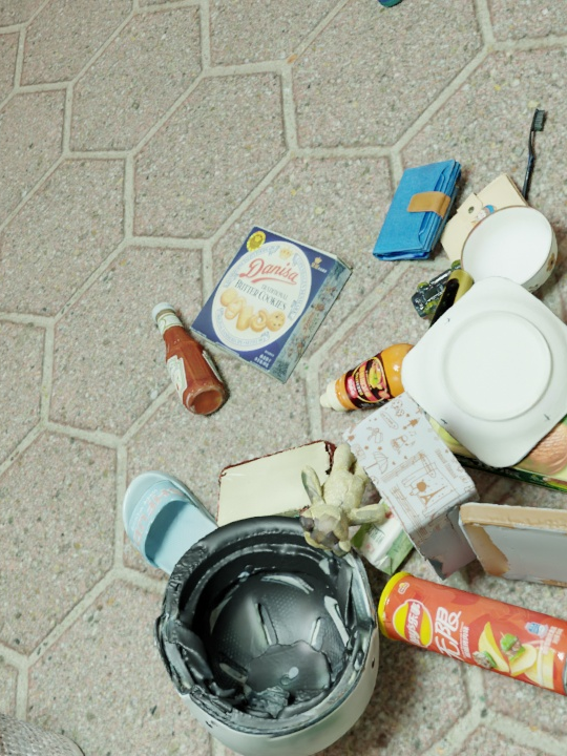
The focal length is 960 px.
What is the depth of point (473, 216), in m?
1.180
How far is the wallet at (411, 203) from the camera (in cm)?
124.3
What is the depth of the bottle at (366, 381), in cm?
116.6
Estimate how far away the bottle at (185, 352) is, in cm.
136.4
